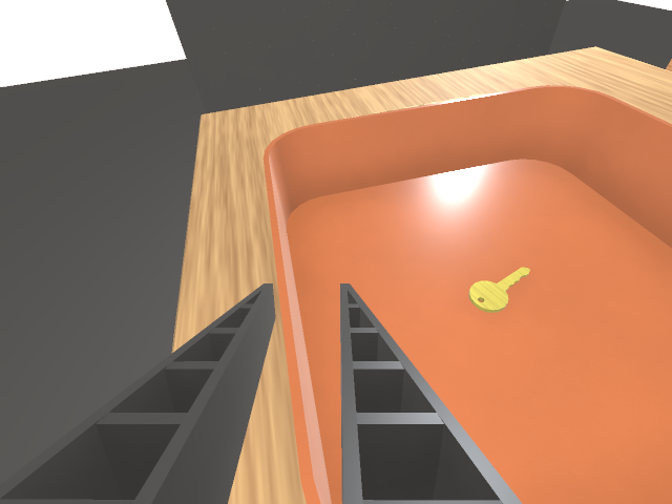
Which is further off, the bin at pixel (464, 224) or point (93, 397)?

point (93, 397)

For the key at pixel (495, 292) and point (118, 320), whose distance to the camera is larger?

point (118, 320)

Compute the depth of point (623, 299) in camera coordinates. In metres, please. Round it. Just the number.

0.21

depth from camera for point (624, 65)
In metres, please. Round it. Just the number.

0.49

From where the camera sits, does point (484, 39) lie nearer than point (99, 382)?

yes

